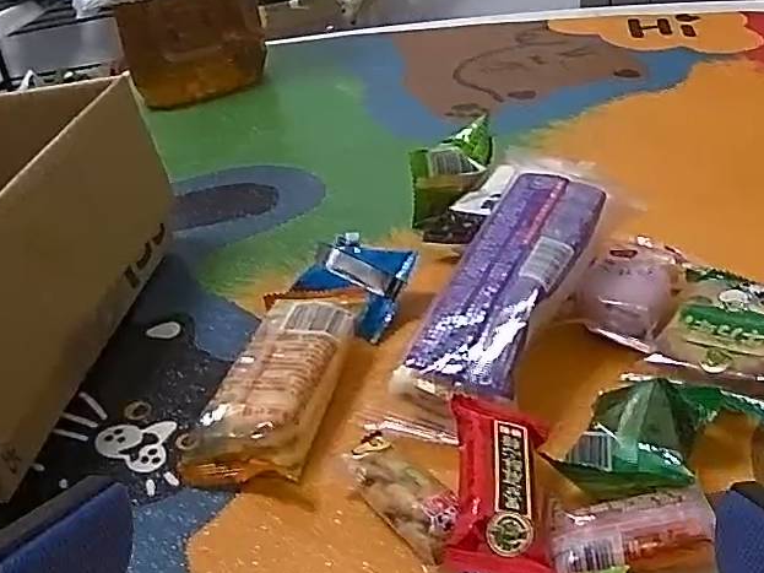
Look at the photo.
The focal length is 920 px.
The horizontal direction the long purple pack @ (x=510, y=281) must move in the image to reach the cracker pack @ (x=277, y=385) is left.
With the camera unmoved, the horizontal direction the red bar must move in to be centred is left.
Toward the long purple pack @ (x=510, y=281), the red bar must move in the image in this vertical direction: up.
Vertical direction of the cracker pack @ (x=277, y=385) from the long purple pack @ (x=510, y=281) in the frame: down
